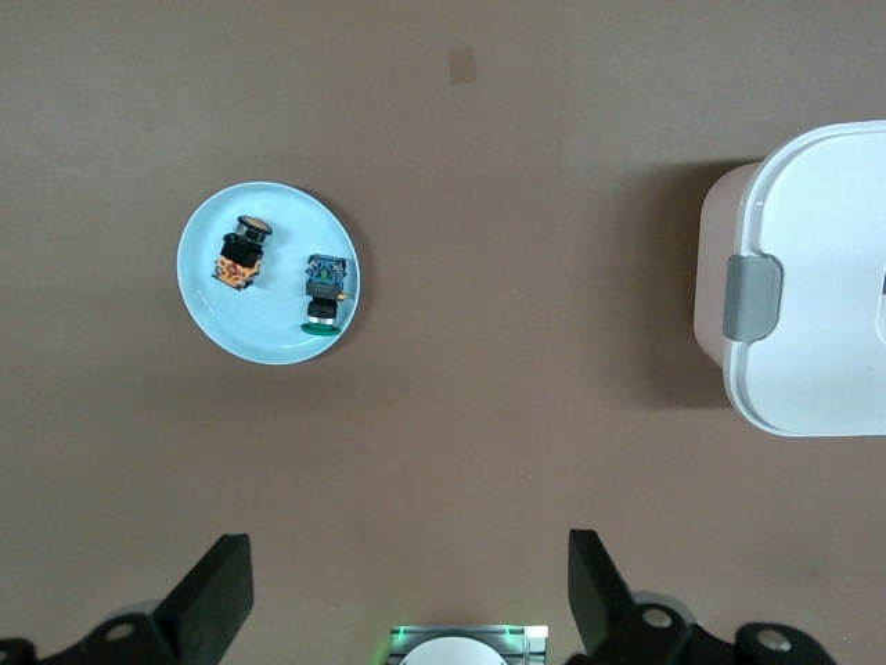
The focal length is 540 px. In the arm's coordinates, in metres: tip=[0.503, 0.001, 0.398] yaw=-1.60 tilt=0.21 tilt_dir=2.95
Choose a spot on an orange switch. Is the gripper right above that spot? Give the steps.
Orange switch: at (241, 255)
Going straight down, the gripper lands at: (450, 285)
Error right in the image ≈ -0.201 m
Error up in the image ≈ 0.039 m
Image right, in the arm's axes = (cos(yaw), sin(yaw)) = (cos(-1.60), sin(-1.60)) = (-0.029, -1.000)
Image up, in the arm's axes = (-sin(yaw), cos(yaw)) = (1.000, -0.029)
Move = error right * image right + error up * image up = -0.201 * (-0.029, -1.000) + 0.039 * (1.000, -0.029) = (0.045, 0.200) m
Target = tip + move = (0.503, 0.001) + (0.045, 0.200) = (0.548, 0.201) m
Length of the move = sqrt(0.045^2 + 0.200^2) = 0.205 m
Lined up (within 0.02 m)? 0.205 >= 0.02, so no
